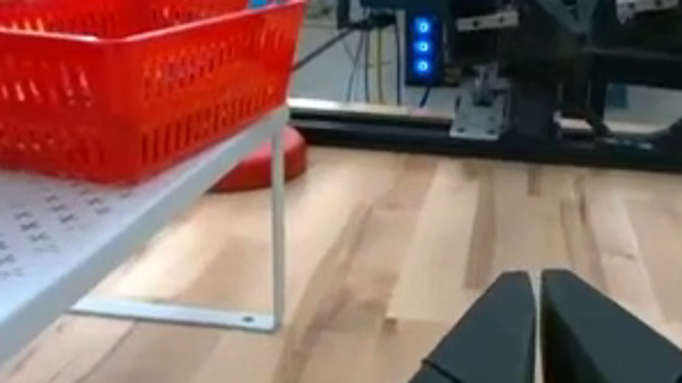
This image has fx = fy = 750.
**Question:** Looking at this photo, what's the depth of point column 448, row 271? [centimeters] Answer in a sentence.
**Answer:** From where the picture was taken, point column 448, row 271 is about 52.1 centimeters away.

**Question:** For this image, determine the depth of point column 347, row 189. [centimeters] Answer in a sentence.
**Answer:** The z-distance from the camera to point column 347, row 189 is 67.3 centimeters.

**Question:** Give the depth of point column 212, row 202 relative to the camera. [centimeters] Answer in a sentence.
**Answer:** The z-distance from the camera to point column 212, row 202 is 64.2 centimeters.

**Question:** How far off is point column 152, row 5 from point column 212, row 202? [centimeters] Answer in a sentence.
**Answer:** Point column 212, row 202 and point column 152, row 5 sit about 25.3 centimeters from each other.

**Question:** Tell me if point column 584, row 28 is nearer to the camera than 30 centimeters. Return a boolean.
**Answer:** false

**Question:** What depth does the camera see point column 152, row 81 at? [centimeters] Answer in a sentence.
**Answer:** The camera sees point column 152, row 81 at a depth of 28.3 centimeters.

